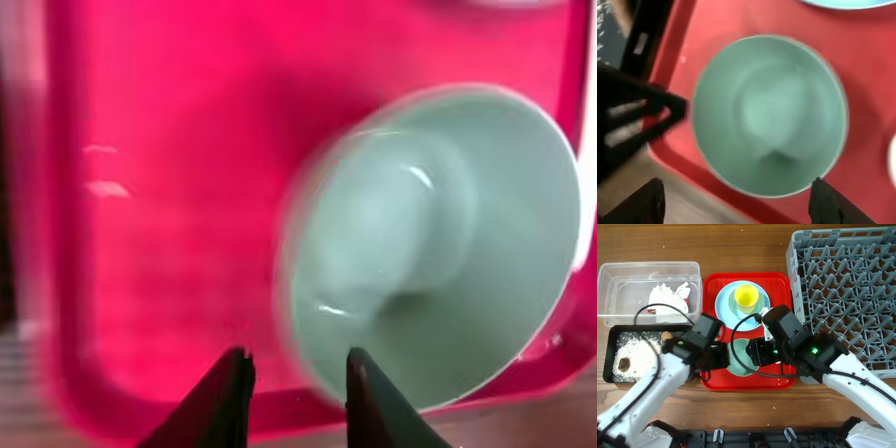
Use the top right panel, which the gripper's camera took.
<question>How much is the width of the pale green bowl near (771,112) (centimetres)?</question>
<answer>11.8 centimetres wide.</answer>
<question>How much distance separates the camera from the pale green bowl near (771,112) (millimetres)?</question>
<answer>It's about 250 millimetres away.</answer>
